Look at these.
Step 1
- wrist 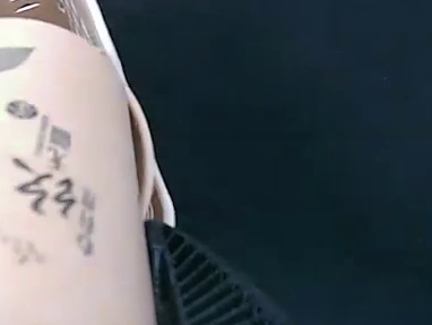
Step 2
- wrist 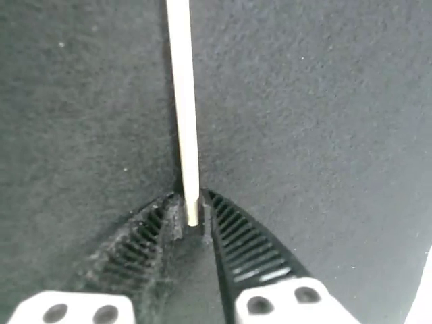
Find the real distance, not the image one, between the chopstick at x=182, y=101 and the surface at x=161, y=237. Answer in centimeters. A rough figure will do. approx. 5 centimetres
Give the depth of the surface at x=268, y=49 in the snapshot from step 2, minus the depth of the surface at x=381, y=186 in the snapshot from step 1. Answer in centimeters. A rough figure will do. -22 centimetres
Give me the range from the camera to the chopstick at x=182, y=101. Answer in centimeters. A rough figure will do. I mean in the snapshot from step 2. approx. 11 centimetres
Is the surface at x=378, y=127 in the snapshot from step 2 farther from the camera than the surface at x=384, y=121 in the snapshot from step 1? no
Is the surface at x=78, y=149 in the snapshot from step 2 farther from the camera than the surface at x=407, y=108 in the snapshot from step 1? no
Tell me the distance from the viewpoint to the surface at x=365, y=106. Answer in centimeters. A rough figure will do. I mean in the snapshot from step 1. approx. 34 centimetres
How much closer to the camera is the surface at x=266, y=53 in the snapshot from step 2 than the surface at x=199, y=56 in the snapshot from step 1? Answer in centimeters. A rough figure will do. 20 centimetres
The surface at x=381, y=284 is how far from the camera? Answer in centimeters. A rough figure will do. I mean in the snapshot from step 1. approx. 34 centimetres
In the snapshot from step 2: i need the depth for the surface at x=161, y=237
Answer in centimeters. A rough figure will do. approx. 10 centimetres
